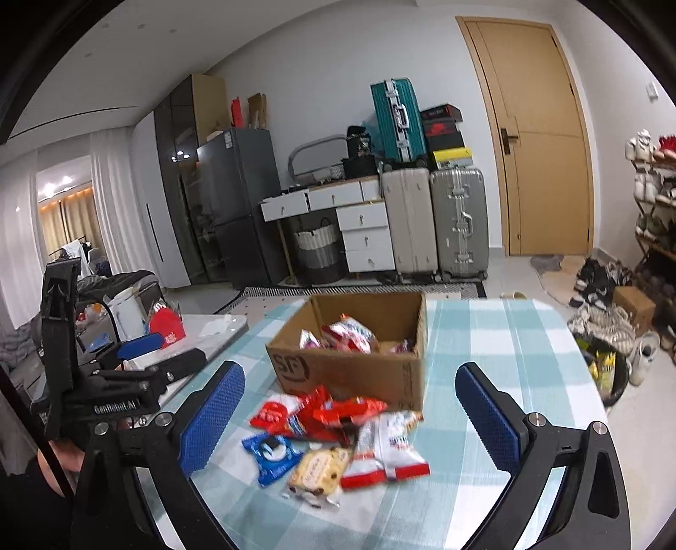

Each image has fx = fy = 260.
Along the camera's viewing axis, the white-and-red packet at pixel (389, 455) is 0.2 m out.
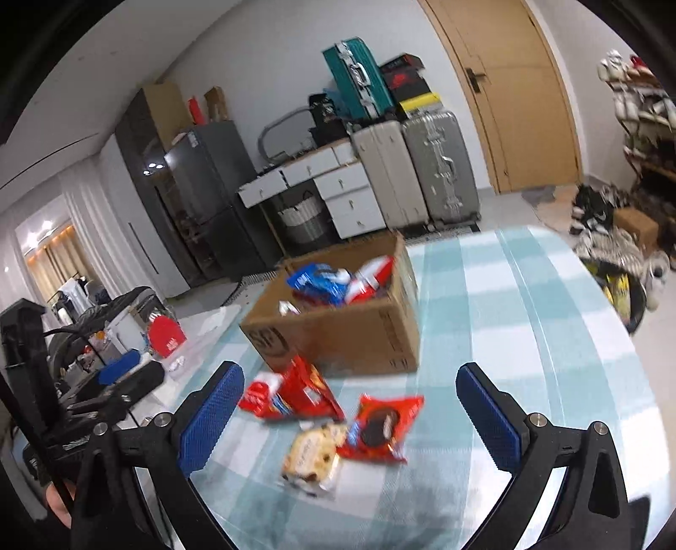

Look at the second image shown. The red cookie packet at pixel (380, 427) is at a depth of 0.2 m.
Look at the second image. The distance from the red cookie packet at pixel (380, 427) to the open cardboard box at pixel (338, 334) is 0.1 m.
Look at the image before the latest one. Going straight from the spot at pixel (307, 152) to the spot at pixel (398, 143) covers 0.9 m.
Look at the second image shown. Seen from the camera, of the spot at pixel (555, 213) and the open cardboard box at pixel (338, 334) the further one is the spot at pixel (555, 213).
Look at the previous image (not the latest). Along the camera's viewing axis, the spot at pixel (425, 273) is 1.7 m out.
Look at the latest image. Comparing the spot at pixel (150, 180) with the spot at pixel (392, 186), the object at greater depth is the spot at pixel (150, 180).
